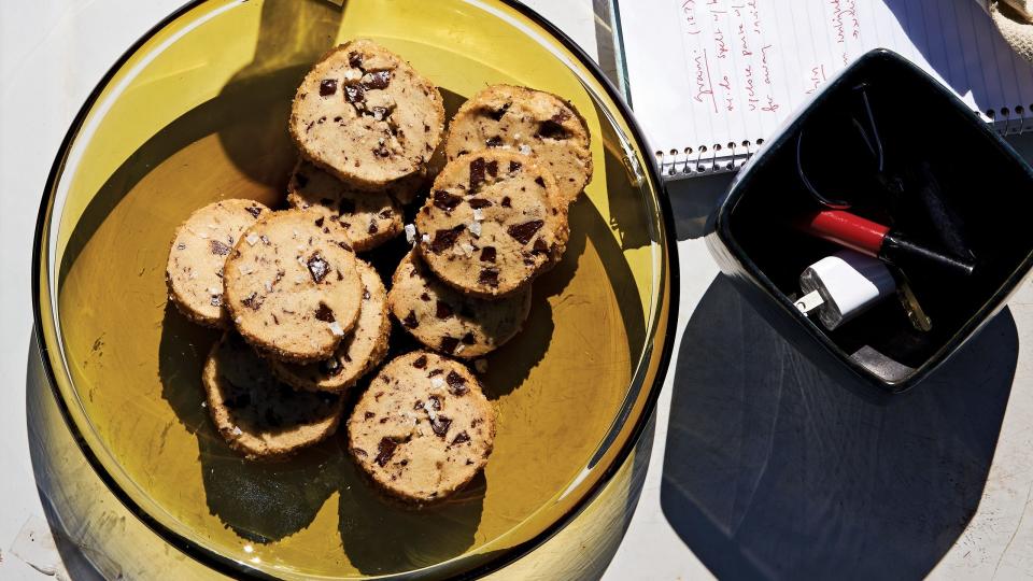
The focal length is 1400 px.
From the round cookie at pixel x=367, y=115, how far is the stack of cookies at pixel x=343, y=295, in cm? approximately 7.4 cm
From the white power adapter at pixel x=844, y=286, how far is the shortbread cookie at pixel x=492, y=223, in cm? approximately 14.5 cm
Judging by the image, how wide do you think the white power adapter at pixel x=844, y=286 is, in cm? approximately 2.7 cm
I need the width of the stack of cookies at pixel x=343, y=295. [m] approximately 0.177 m
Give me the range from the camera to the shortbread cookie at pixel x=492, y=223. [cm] approximately 56.4 cm
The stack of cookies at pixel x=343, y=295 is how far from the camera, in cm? approximately 55.3 cm
